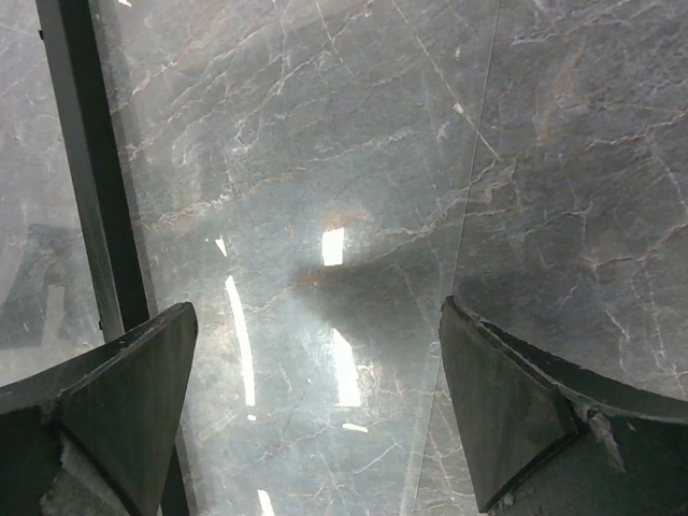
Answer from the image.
Q: Point [160, 325]: less than 70 millimeters from camera? Return a boolean.
A: False
Q: Point [225, 73] or point [499, 237], which one's closer?
A: Point [499, 237]
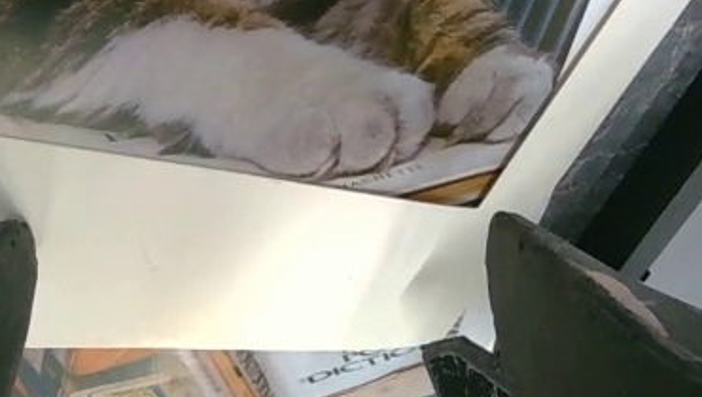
Q: Point [508, 356]: less than 300 millimeters from camera? Return a boolean.
A: True
Q: Point [245, 265] or point [112, 97], which one's closer?
A: Point [112, 97]
